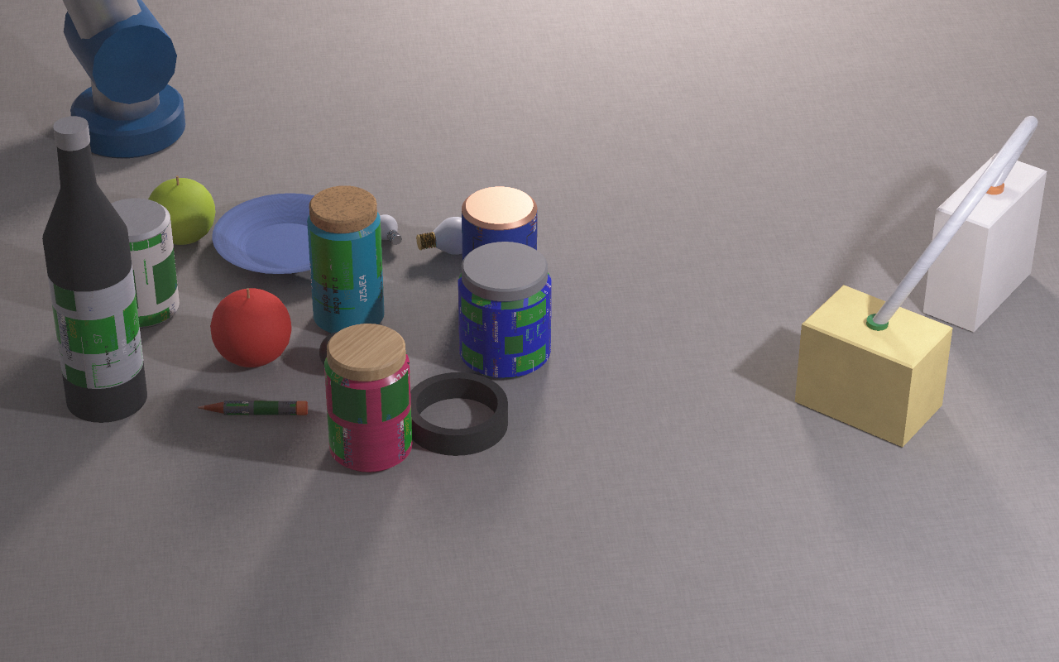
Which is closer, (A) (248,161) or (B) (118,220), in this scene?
(B) (118,220)

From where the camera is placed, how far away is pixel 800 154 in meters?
2.572

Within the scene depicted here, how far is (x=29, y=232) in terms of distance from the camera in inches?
96.28

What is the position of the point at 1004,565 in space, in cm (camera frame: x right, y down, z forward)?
(41.2, 20.3, 203.5)

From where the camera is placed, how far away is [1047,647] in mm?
1954

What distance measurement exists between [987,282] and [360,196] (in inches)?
24.19

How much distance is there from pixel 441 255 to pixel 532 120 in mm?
282

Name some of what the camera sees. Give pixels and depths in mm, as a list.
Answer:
- bulb (443, 237): 2392 mm
- bottle (92, 289): 2102 mm

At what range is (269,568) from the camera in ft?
6.662

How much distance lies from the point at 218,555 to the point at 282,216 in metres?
0.520

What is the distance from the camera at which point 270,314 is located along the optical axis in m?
2.224

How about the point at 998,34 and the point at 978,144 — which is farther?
the point at 998,34

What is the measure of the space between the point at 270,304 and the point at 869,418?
573mm

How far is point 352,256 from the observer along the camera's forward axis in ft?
7.346

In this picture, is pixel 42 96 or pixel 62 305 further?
pixel 42 96

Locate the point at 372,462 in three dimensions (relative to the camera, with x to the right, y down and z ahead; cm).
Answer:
(-14.2, 11.9, 212.0)

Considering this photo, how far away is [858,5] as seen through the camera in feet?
9.332

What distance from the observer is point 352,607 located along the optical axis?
199.1 cm
